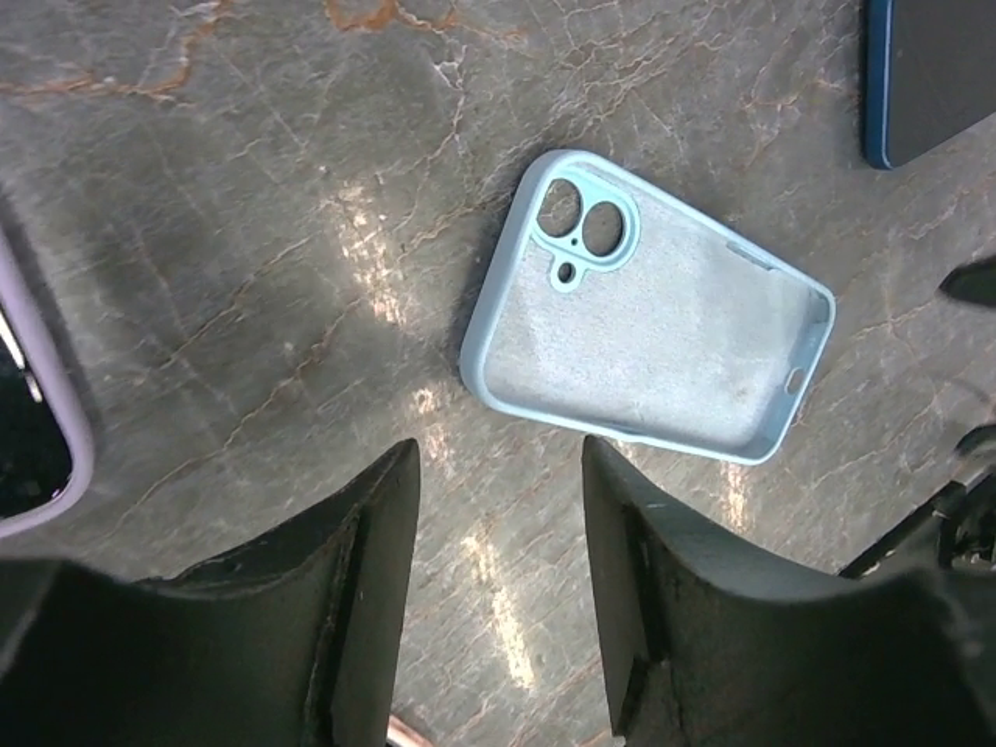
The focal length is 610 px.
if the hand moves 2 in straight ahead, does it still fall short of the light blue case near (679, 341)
Yes

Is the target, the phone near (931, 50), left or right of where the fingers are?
Right

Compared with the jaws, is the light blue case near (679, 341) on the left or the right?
Right

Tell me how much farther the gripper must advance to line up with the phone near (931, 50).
0.160 m

